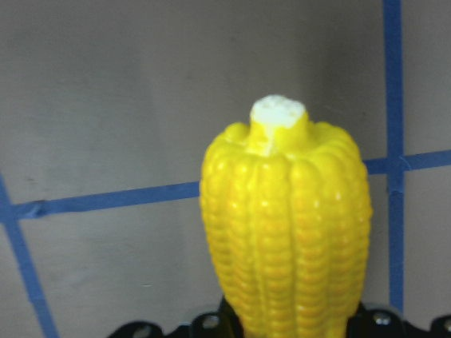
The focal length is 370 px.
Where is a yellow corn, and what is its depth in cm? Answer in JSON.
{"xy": [286, 203], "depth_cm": 10.3}
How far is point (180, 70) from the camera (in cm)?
20.2
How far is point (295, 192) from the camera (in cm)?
10.3
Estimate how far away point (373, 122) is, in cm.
21.5
